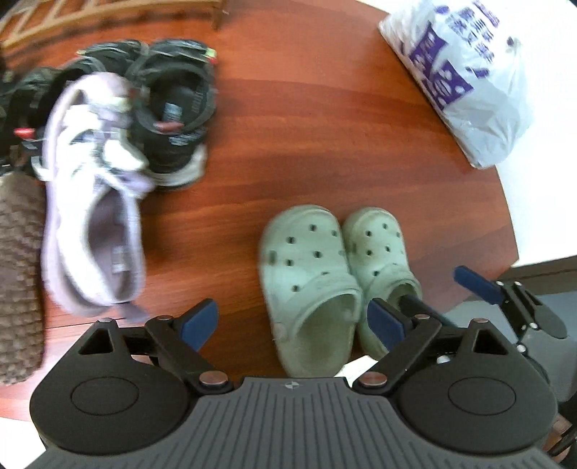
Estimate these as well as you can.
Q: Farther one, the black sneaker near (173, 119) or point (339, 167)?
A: Point (339, 167)
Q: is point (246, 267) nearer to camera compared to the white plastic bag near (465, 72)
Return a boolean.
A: True
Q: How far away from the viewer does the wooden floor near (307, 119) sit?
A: Around 12.5 inches
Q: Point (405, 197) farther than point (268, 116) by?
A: Around 2.0 inches
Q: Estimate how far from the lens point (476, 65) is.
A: Around 11.0 inches
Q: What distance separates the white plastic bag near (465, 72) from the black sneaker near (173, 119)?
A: Around 16.8 inches
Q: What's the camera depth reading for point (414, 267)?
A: Around 13.0 inches
